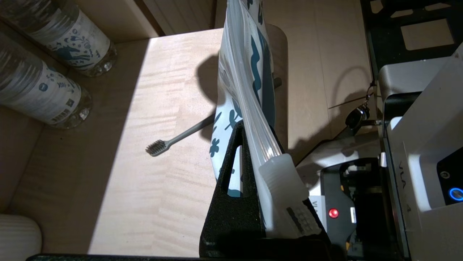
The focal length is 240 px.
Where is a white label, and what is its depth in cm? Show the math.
Pixel: (49, 103)
Edge pixels: (32, 117), (60, 73)
Span in pixels = sqrt((60 - 32)**2 + (117 - 73)**2) = 52 px
Physical span ~ 6.4 cm
Distance from the camera = focal length * physical span / span in pixels = 240 * 6.4 / 52 = 29.5 cm
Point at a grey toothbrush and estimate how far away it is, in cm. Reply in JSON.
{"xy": [161, 145], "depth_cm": 28.2}
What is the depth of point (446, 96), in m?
0.189
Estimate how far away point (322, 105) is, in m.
1.084
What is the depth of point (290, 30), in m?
1.285
